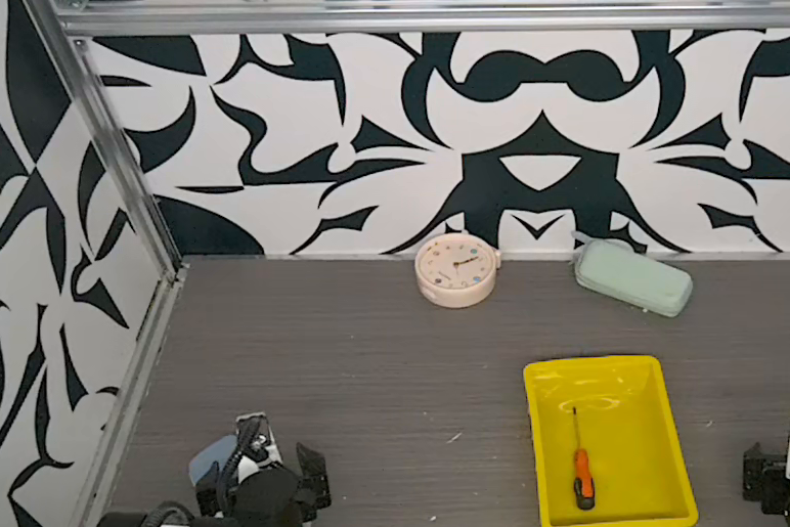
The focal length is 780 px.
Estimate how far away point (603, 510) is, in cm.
95.5
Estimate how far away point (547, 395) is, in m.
1.06
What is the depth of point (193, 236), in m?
1.25
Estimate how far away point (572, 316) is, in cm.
119.3
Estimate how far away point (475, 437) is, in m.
1.03
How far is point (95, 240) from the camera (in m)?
1.09
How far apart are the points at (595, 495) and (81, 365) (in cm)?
69.1
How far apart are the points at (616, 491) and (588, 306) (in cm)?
31.6
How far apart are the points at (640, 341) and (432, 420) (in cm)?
33.1
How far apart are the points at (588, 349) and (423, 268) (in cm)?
28.1
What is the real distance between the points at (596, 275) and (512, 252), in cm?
15.1
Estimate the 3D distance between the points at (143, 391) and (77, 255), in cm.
21.0
